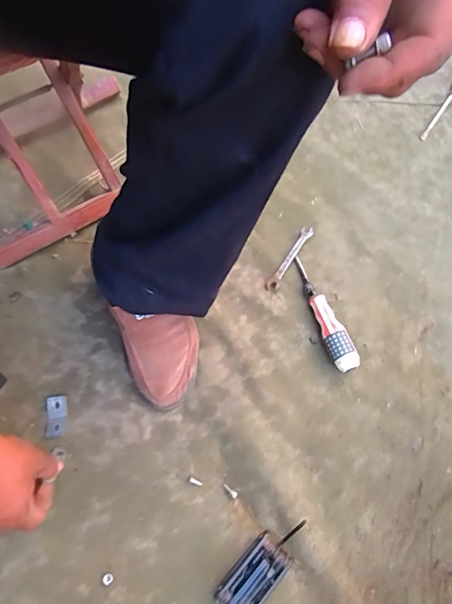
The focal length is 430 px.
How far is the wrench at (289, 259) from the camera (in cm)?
64.9
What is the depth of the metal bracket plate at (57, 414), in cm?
56.3
